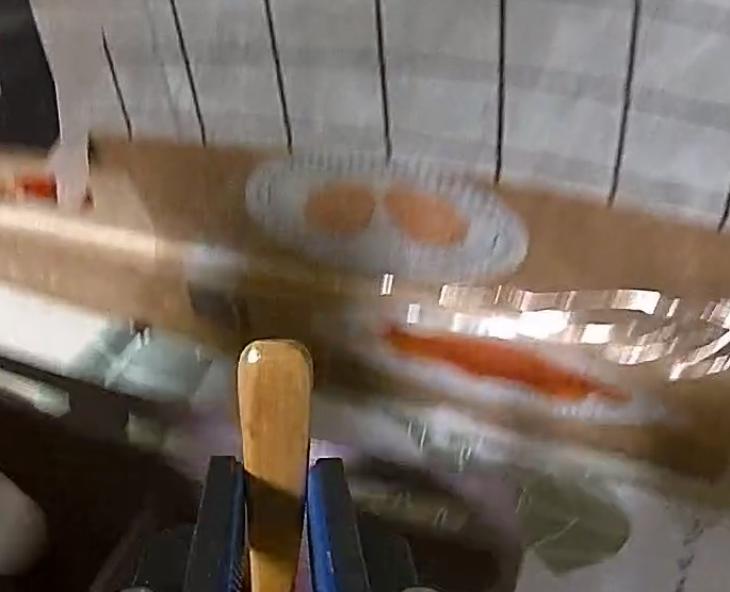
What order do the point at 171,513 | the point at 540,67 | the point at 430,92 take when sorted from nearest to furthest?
the point at 171,513, the point at 540,67, the point at 430,92

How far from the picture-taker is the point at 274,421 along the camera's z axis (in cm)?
11.3

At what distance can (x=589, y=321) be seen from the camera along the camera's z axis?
0.792ft

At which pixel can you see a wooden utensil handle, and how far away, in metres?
(271, 439), 0.114 metres

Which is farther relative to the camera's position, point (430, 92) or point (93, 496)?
point (430, 92)

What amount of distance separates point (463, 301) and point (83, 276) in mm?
215

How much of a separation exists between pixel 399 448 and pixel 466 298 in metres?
0.07

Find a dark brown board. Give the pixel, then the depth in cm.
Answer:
(90, 510), 15.9 cm

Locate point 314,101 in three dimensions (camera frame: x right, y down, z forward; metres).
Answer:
(-0.017, -0.071, 0.231)

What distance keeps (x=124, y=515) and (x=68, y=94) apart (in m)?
0.21

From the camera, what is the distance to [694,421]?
23.8 cm

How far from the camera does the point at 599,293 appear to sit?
235 mm

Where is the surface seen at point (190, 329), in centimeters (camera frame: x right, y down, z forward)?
(-8.9, 1.7, 32.8)

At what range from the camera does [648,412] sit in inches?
9.68

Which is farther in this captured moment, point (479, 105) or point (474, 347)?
point (474, 347)

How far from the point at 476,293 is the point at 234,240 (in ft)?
0.37

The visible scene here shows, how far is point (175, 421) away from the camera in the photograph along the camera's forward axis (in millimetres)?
175

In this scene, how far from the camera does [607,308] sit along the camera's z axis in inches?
9.27

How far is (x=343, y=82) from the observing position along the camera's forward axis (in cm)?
22.1
